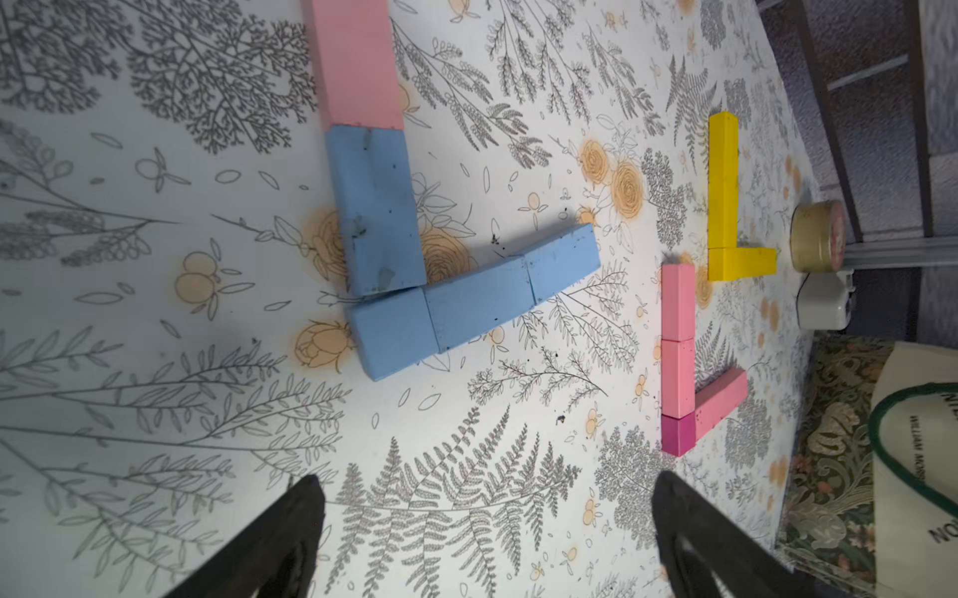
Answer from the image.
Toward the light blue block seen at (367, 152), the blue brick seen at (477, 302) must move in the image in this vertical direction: up.
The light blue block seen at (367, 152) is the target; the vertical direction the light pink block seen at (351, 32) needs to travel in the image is down.
